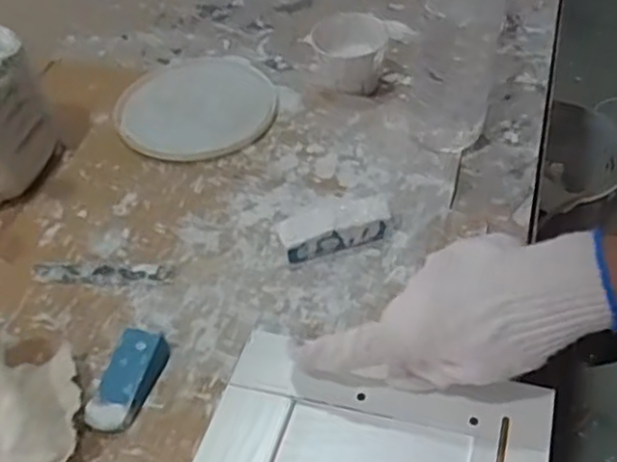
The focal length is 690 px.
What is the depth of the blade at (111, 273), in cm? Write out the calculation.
Opposite edges: (35, 273), (171, 273)
Physical span ≈ 9.0 cm
Span in pixels = 171 - 35 = 136 px
Depth = focal length * physical span / span in pixels = 690 * 9.0 / 136 = 45.7 cm
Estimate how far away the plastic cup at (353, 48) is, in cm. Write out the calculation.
Opposite edges: (350, 12), (350, 94)
Physical span ≈ 7.0 cm
Span in pixels = 94 - 12 = 82 px
Depth = focal length * physical span / span in pixels = 690 * 7.0 / 82 = 58.9 cm
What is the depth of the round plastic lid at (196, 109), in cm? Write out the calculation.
Opposite edges: (115, 126), (278, 94)
Physical span ≈ 13.6 cm
Span in pixels = sqrt((278 - 115)^2 + (126 - 94)^2) = 166 px
Depth = focal length * physical span / span in pixels = 690 * 13.6 / 166 = 56.5 cm
